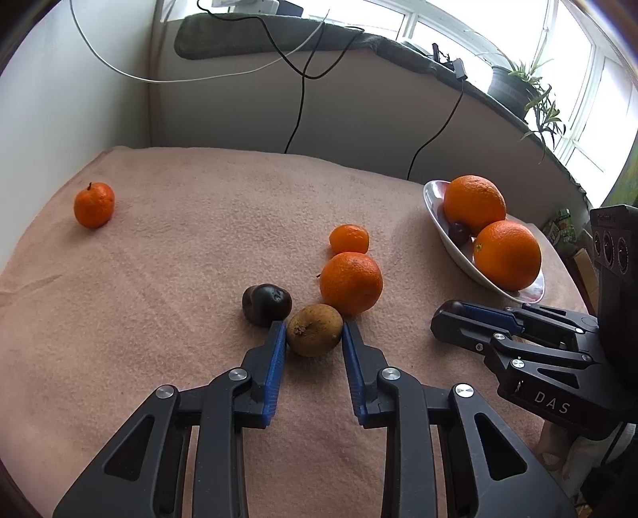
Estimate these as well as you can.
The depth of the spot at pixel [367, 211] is 22.4 centimetres.
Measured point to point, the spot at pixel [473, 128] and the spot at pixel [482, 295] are 39.1 centimetres apart.
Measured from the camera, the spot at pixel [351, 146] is 39.6 centimetres away.
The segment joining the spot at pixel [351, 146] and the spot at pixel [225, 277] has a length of 35.3 centimetres.
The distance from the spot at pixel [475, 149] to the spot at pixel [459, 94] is 13.7 centimetres.
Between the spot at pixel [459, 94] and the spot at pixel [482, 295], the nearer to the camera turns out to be the spot at pixel [482, 295].
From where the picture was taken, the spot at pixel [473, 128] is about 36.5 centimetres away.
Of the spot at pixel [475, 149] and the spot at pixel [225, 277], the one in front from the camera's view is the spot at pixel [225, 277].
